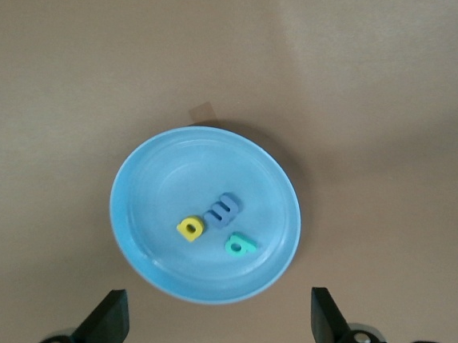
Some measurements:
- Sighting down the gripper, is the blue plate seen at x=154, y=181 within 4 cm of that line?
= No.
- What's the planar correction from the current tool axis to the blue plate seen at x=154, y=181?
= Left 8.0 cm; up 4.3 cm.
